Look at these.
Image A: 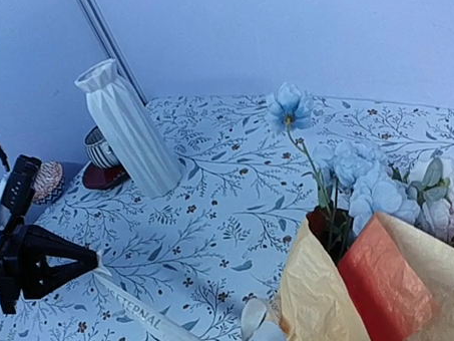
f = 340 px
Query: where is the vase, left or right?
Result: left
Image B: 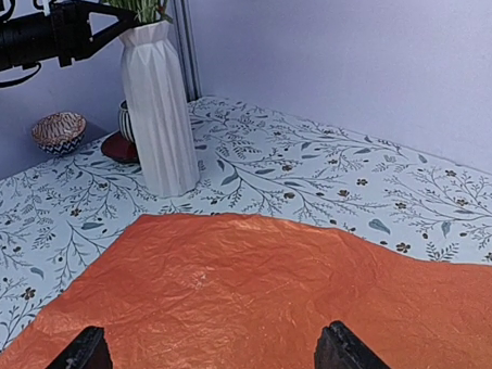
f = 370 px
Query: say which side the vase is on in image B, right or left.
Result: left
